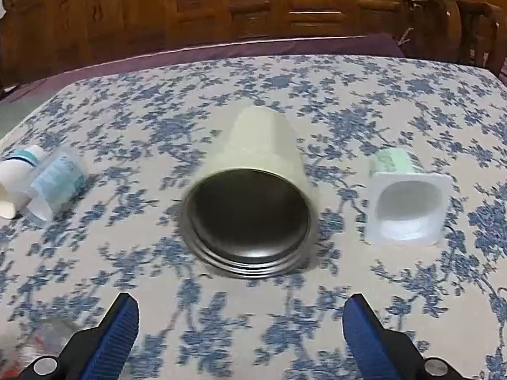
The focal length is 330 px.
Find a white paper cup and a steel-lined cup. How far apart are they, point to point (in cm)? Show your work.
White paper cup: pixel (0, 185), depth ≈ 31.6 cm
Steel-lined cup: pixel (247, 209), depth ≈ 24.7 cm
Gap in the image plane ≈ 28.8 cm
Depth gap = 31.6 - 24.7 = 6.9 cm
Total distance = sqrt(gap in the image plane^2 + depth gap^2) = sqrt(28.8^2 + 6.9^2) = 29.6 cm
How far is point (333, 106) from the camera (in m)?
0.418
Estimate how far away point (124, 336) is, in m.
0.098
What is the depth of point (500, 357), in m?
0.154
